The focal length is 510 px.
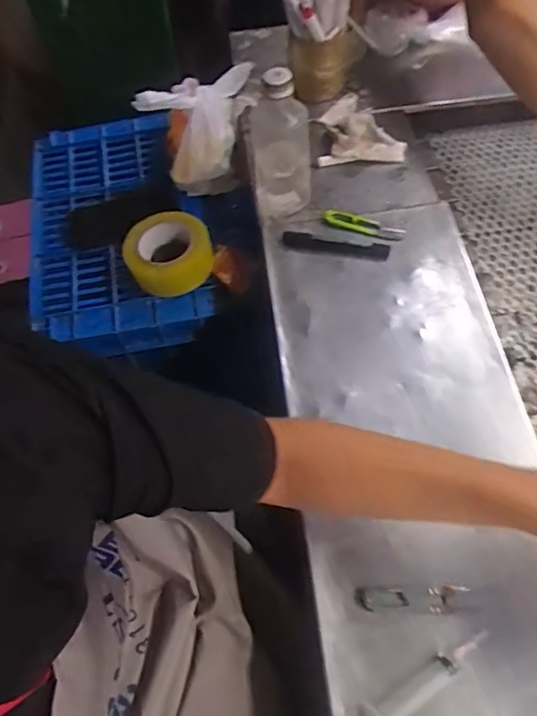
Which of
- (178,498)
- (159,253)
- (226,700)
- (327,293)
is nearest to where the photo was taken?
(178,498)

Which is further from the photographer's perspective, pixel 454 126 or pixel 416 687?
pixel 454 126

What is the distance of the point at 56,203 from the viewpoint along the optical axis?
2.822 feet

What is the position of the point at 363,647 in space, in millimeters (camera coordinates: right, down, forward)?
(83, 250, 445)

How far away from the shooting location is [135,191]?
0.86 metres

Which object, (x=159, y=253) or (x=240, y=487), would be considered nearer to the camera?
(x=240, y=487)

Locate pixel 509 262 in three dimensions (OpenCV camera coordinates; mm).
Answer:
(312, -123, 662)

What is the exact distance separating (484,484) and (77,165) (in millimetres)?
868

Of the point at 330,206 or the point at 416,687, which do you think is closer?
the point at 416,687

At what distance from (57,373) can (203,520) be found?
0.38m

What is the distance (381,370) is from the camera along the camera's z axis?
1.840 feet

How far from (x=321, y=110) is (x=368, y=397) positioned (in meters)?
0.45

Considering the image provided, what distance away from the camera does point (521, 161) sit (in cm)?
75.0

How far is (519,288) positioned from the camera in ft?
2.11

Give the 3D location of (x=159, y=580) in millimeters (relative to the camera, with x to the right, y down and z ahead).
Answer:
(-112, 230, 529)

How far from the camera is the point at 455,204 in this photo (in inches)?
28.16

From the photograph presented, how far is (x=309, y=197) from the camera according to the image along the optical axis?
0.66 meters

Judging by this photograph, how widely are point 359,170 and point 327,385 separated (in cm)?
33.0

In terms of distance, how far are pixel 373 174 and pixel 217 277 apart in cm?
26.1

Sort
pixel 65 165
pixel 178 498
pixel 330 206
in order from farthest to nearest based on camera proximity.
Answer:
pixel 65 165 > pixel 330 206 > pixel 178 498

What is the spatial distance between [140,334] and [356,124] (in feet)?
1.37

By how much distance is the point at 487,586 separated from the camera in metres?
0.47

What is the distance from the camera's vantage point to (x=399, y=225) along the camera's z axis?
0.66 metres
